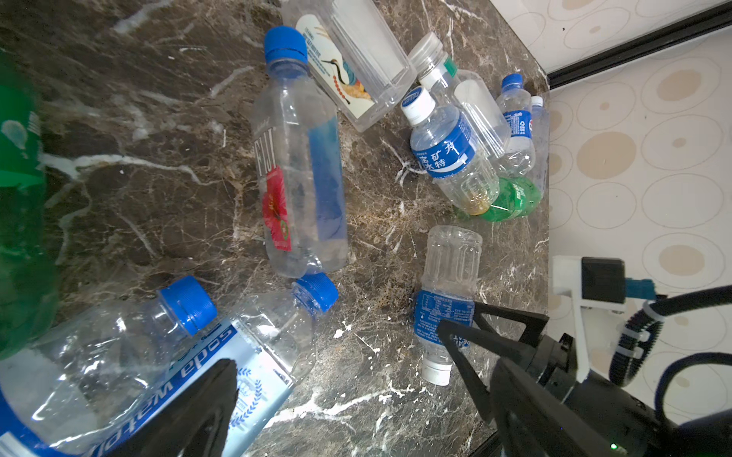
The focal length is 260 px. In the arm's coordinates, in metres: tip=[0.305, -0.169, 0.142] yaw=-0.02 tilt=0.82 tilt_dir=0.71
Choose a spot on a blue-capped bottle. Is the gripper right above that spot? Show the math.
Blue-capped bottle: at (301, 178)
Spot straight below the gripper: (252, 305)
Error right in the picture ≈ 0.013 m
Error up in the picture ≈ 0.084 m
Picture right, in the arm's axes = (cos(yaw), sin(yaw)) = (cos(-0.02), sin(-0.02)) = (1.000, -0.020)
Picture up, in the arm's axes = (-sin(yaw), cos(yaw)) = (0.020, 1.000)
Move = error right × picture right + error up × picture up = 0.013 × (1.000, -0.020) + 0.084 × (0.020, 1.000) = (0.015, 0.084) m
New position = tip + move = (0.305, -0.169) + (0.015, 0.084) = (0.320, -0.085) m
Distance to move = √(0.015² + 0.084²) = 0.085 m
Lined up (within 0.02 m)? 0.085 ≥ 0.02, so no
